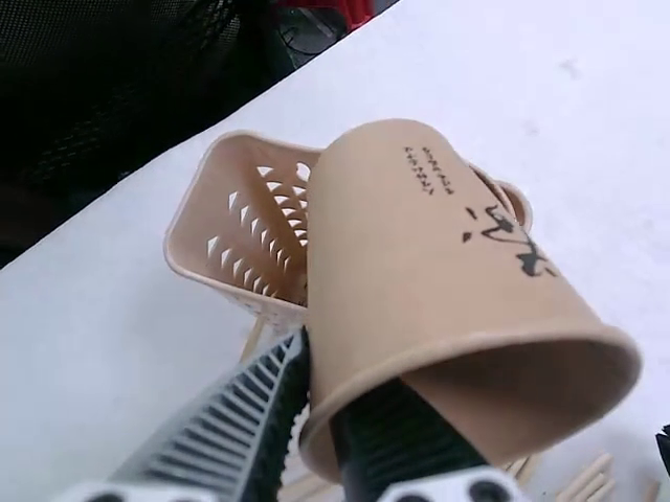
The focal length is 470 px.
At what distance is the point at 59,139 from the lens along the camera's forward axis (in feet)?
2.030

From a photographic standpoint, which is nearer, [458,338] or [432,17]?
[458,338]

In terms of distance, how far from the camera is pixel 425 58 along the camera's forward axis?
420mm

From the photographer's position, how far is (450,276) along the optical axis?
3.79 inches

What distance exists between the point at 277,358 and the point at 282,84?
0.366 metres

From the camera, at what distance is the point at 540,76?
0.393 m

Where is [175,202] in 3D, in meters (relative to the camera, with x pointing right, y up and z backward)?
(-0.138, 0.043, -0.408)

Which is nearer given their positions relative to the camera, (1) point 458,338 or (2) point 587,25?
(1) point 458,338

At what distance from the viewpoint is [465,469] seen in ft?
0.273

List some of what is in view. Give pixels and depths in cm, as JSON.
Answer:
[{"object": "tan paper cup", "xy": [451, 283], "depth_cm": 9.5}]

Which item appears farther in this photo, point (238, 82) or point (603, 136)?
point (238, 82)

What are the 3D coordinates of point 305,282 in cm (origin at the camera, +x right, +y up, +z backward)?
(-2.3, -2.3, -36.2)

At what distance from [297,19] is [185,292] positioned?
1.204m

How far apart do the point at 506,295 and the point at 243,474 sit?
5.8 cm

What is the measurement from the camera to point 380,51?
1.411 feet

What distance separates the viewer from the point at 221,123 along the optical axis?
0.432 m

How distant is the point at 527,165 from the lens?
1.202 ft

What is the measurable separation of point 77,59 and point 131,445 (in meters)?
0.442
